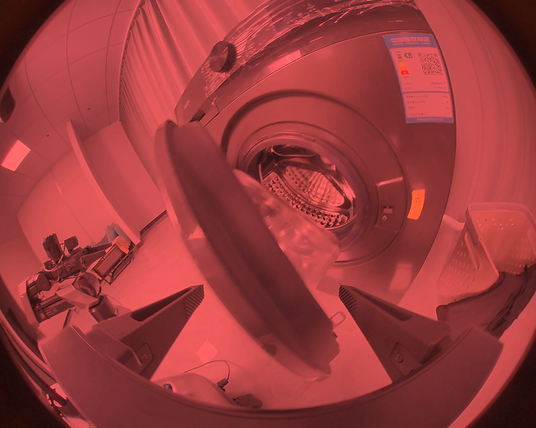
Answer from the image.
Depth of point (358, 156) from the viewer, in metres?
0.185
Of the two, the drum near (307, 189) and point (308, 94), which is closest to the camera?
point (308, 94)
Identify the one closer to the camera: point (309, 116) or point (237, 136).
point (309, 116)
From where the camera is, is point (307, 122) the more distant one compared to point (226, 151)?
Nope.
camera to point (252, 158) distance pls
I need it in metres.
0.312
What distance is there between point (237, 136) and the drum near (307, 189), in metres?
0.416
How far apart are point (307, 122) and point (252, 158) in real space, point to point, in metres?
0.151
